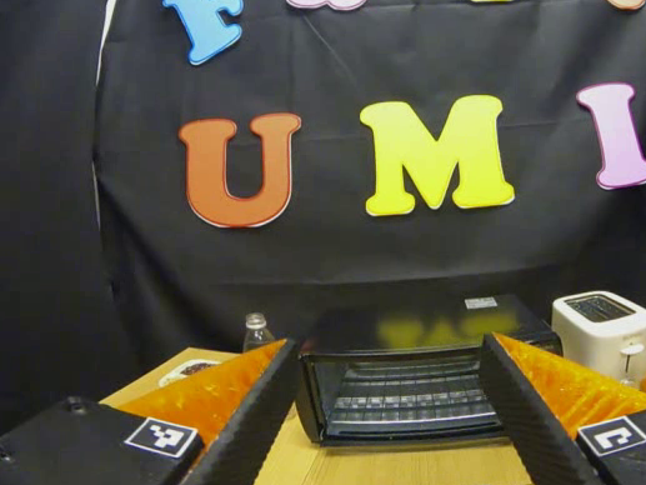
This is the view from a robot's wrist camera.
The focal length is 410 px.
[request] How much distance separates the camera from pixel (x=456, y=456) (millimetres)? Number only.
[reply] 434
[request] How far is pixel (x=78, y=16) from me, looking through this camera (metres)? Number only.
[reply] 0.739
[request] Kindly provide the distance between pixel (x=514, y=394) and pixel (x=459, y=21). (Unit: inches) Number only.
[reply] 38.2
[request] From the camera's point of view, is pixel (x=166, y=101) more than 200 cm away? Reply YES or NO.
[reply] NO
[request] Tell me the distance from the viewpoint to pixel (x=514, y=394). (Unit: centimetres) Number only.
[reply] 10.8
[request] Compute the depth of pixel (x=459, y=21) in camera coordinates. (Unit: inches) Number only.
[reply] 30.6
